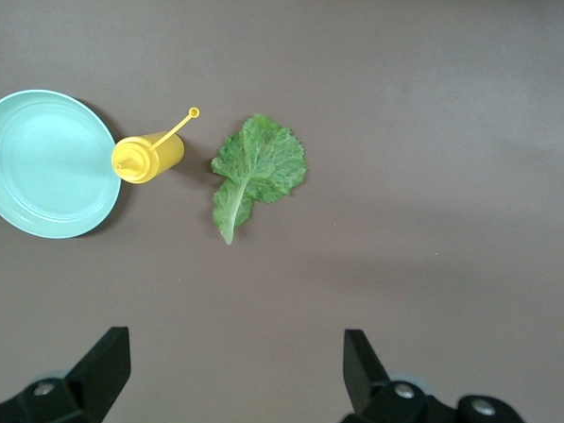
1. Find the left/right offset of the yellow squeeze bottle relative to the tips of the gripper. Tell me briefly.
0.106 m to the left, roughly.
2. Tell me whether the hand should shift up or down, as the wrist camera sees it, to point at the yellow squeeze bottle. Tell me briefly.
It's up.
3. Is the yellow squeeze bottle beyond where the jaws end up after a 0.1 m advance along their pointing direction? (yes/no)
Yes
